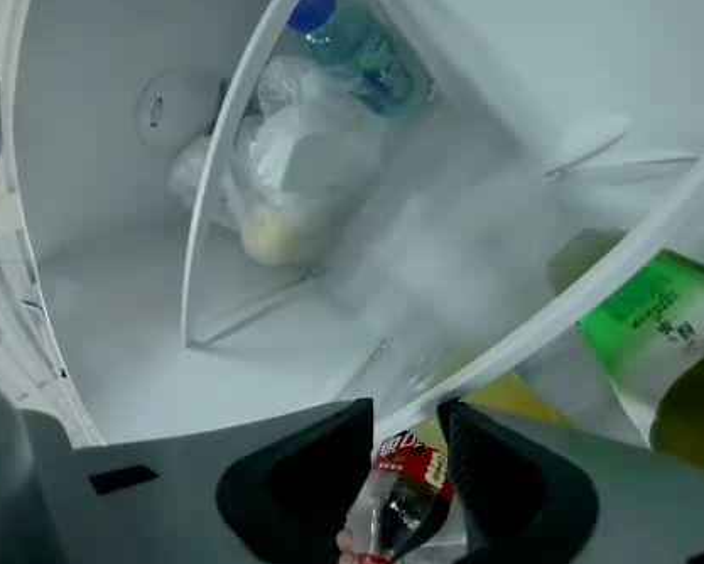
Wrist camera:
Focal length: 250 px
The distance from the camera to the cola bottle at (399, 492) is 8.9 in.
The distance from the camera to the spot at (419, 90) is 10.6 in.
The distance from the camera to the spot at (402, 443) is 10.7 in.
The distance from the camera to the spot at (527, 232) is 11.7 in.
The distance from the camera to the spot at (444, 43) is 5.7 in.
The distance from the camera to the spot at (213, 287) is 15.4 in.
